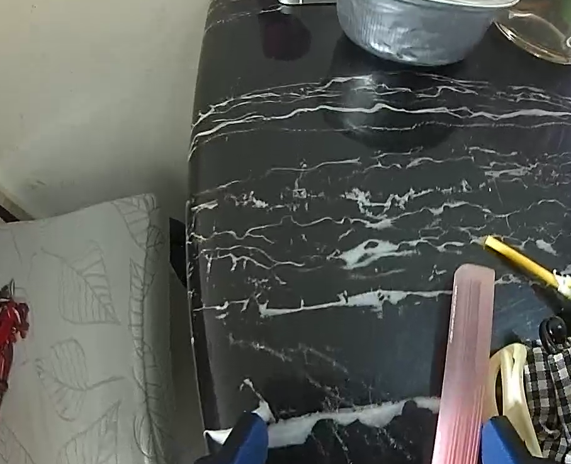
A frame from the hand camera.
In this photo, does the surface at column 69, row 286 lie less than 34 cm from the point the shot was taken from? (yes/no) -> No.
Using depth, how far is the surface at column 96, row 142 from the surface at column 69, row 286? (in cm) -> Approximately 20.5 cm.
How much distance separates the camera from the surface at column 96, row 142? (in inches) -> Approximately 20.3 in.
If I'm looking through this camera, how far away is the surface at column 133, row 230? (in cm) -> Approximately 50.0 cm.
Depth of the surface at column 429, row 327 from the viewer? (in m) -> Approximately 0.127 m.
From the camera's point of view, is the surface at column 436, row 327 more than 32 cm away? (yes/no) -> No.
